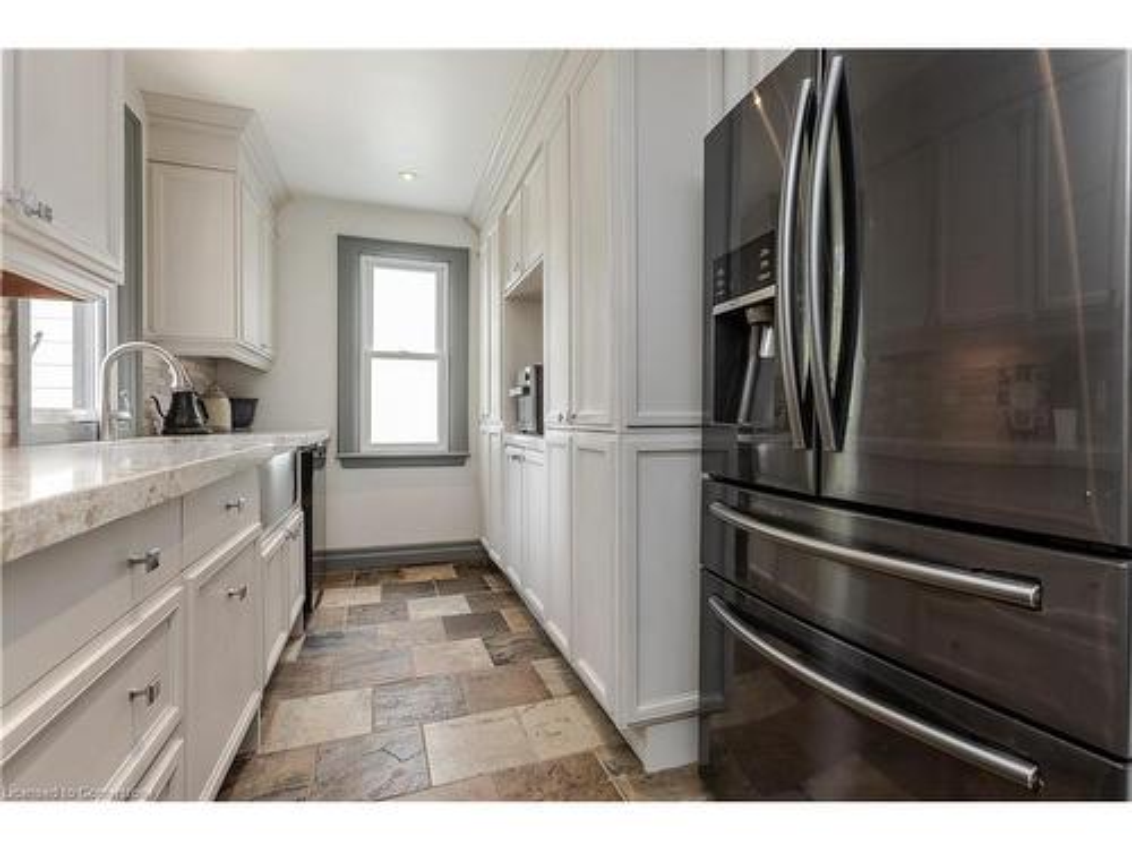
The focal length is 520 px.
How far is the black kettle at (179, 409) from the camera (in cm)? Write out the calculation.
Endpoints: (154, 412), (206, 412)
True size: about 21.6 cm
Apparent size = 206 - 154 = 52 px
Depth = focal length * true size / apparent size = 520 * 21.6 / 52 = 216.0 cm
